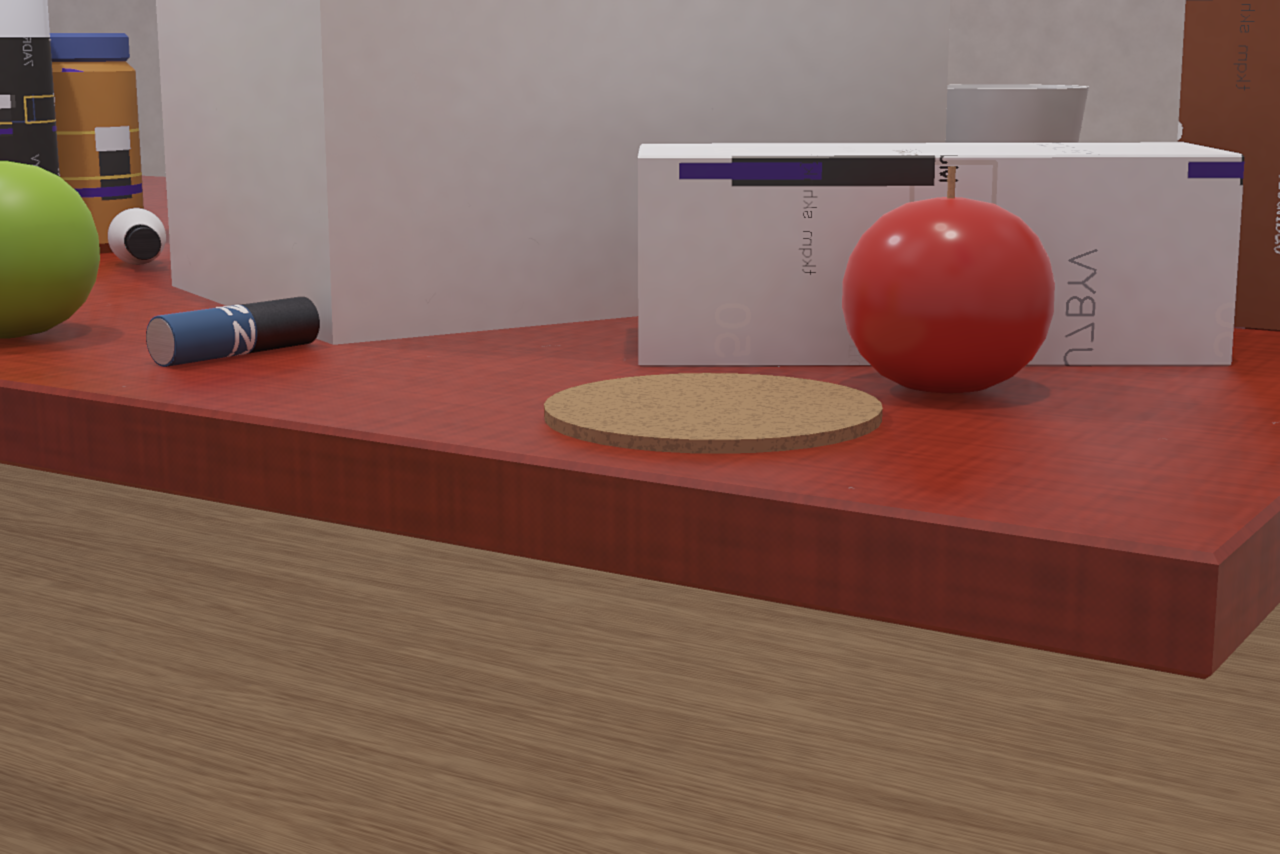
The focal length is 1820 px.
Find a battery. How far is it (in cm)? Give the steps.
Position in the image: (231, 330)
Edges: (146, 343), (319, 318)
Size in the image = √((319 − 146)² + (343 − 318)²) = 175 px
True size ≈ 6.7 cm
Depth = focal length × true size / size in the image = 1820 × 6.7 / 175 = 69.7 cm
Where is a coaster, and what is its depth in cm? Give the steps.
Position in the image: (713, 413)
Edges: (544, 413), (881, 413)
Size in the image = 881 − 544 = 337 px
True size ≈ 10.0 cm
Depth = focal length × true size / size in the image = 1820 × 10.0 / 337 = 54.0 cm
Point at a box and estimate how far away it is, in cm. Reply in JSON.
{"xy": [805, 209], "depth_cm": 63.1}
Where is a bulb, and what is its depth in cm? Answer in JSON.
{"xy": [137, 236], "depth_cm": 90.4}
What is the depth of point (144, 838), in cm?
233.9
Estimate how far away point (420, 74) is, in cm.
69.2
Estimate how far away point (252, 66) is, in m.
0.734
